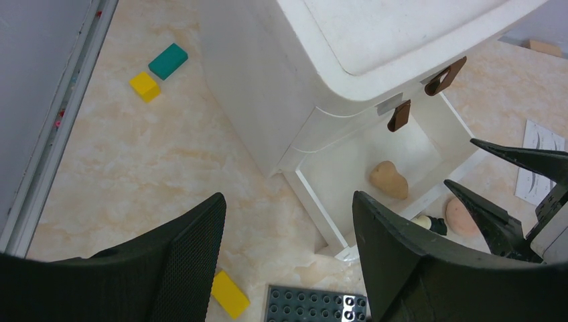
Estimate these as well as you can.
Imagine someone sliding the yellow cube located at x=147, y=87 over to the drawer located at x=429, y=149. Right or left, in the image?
right
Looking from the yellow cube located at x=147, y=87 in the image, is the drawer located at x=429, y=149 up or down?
down
